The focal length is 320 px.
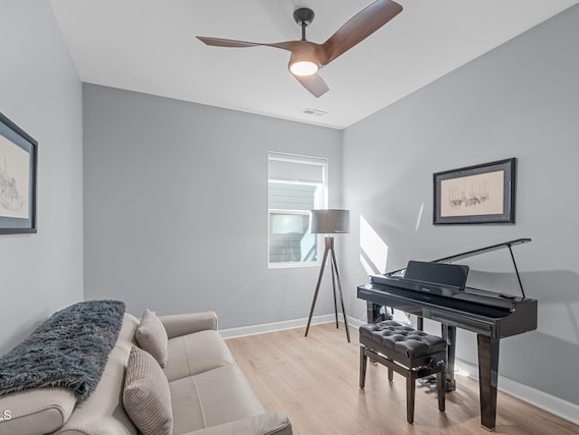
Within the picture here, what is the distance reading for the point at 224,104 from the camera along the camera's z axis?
3806 millimetres

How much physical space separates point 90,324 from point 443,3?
288 centimetres

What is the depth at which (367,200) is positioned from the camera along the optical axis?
4075mm

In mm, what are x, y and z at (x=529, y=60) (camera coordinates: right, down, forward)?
(1829, -1192, 2328)

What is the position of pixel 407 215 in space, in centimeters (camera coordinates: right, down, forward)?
(131, -2, 344)

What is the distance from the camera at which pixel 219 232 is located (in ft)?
12.7

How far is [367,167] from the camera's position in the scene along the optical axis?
4095 mm

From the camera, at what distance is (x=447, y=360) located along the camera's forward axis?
2.53m

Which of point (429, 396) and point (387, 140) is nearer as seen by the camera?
point (429, 396)

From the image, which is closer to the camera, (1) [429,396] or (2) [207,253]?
(1) [429,396]

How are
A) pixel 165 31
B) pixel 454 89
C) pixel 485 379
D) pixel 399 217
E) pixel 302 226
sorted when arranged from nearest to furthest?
pixel 485 379 → pixel 165 31 → pixel 454 89 → pixel 399 217 → pixel 302 226

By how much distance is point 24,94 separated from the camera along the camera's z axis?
1715 millimetres

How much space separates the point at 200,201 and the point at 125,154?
913mm

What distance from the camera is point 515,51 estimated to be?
241 centimetres

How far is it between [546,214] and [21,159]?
328 cm

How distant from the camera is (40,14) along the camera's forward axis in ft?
6.42

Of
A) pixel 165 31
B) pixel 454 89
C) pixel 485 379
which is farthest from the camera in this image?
pixel 454 89

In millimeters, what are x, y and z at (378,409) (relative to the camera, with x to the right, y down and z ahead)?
(654, 1406, 2301)

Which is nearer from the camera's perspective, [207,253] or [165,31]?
[165,31]

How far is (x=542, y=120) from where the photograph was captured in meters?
2.26

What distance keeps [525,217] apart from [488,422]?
57.8 inches

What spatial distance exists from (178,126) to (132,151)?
1.85ft

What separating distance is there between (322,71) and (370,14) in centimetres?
138
